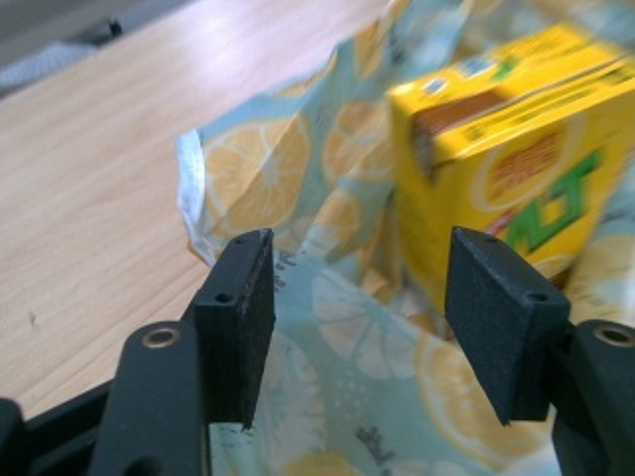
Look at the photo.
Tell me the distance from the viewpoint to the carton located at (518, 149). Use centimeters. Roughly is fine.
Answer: 12 cm.
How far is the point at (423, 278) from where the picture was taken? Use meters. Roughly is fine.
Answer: 0.18 m.
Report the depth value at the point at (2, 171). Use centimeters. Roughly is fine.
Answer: 35 cm.
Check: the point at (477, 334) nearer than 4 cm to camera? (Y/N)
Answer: N.
